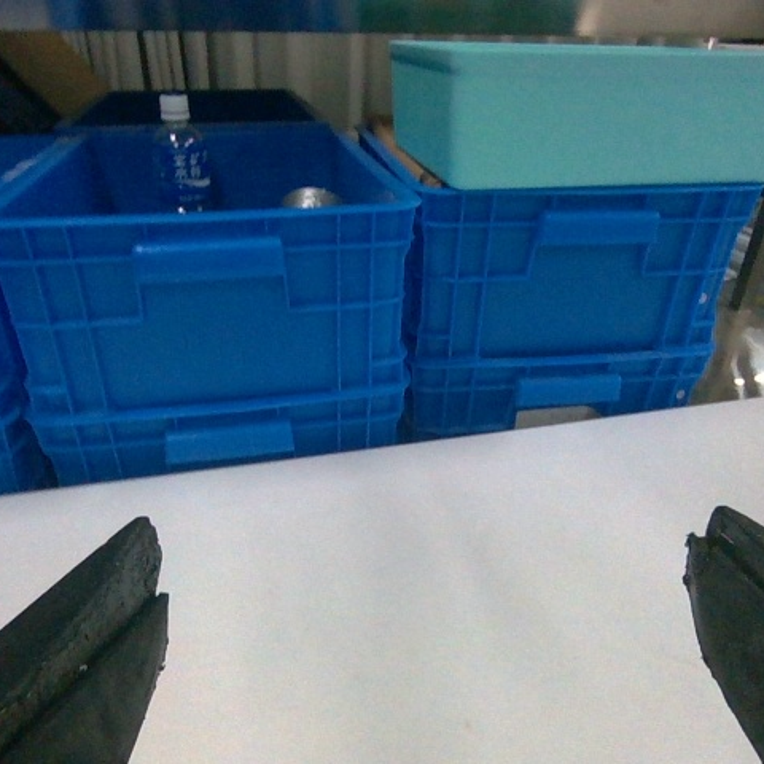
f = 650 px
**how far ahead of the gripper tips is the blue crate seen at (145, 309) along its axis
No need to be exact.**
The blue crate seen at (145, 309): 36 cm.

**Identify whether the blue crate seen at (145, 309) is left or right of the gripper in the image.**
My answer: left.

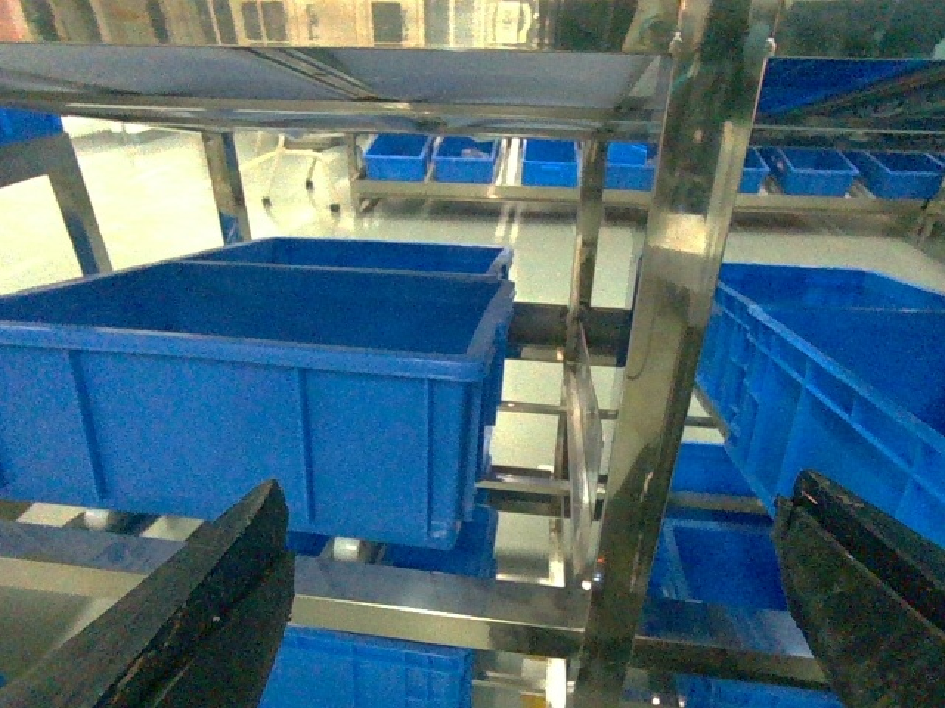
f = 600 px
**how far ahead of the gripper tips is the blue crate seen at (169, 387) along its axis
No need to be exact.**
The blue crate seen at (169, 387): 32 cm.

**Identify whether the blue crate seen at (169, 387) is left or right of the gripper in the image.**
My answer: left.

